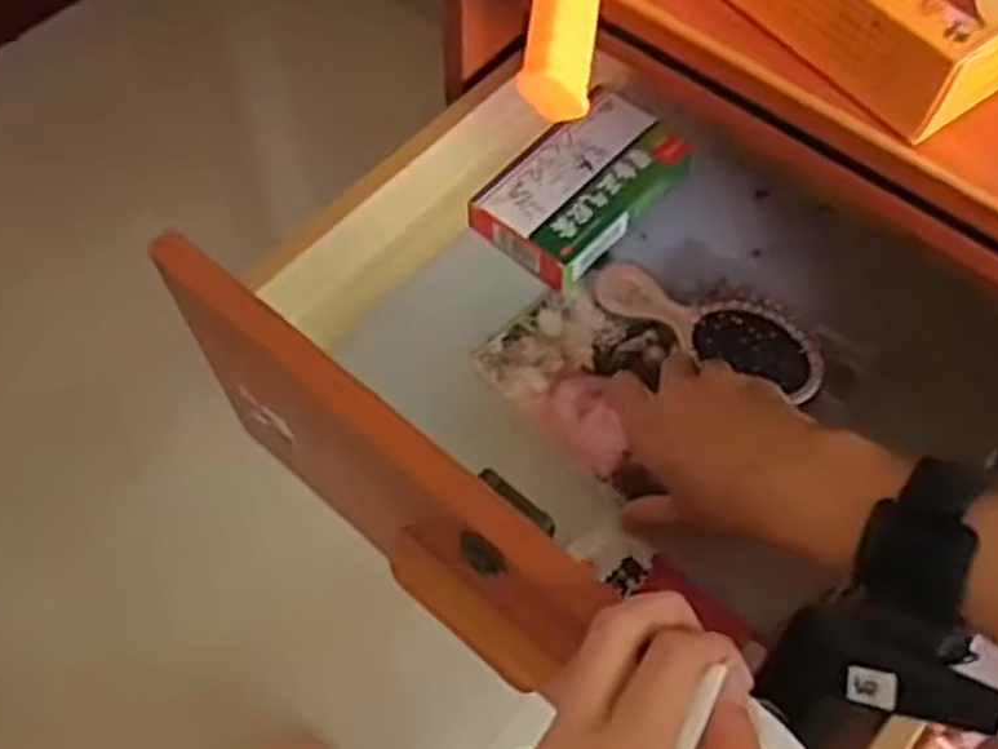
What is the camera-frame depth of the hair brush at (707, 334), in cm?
52.8
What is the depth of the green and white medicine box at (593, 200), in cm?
57.6
